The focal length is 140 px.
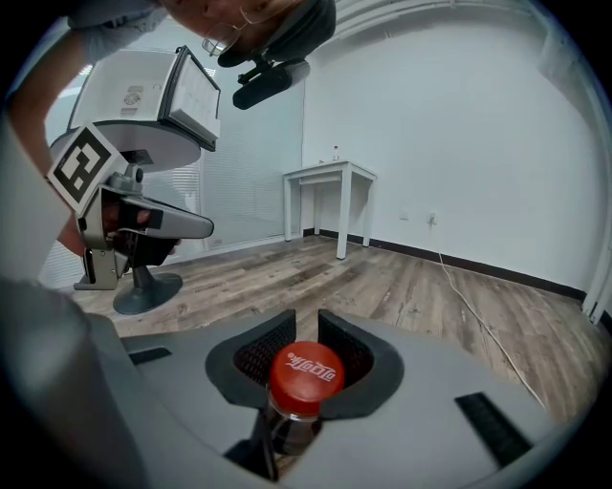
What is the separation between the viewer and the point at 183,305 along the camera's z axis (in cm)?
51.4

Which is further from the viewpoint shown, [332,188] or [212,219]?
[332,188]

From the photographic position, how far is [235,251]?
125.0cm

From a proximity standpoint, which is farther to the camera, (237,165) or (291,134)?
(291,134)

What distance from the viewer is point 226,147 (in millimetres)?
1050

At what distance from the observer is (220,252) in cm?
119.9

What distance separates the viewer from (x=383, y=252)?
1.33 meters

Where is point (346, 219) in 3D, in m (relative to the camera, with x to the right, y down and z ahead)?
(0.293, -0.166, 1.059)

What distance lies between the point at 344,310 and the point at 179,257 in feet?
4.22

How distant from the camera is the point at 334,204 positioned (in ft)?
5.83

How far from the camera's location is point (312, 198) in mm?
1904

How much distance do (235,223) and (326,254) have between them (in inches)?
35.34

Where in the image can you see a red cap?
[307,372]

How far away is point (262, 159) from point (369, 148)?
1121 millimetres

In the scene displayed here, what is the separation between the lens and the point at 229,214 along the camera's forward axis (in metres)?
1.23

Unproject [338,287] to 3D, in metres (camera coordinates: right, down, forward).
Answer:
(0.169, 0.252, 0.749)

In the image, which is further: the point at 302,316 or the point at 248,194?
the point at 248,194

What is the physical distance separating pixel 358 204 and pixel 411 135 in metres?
0.89
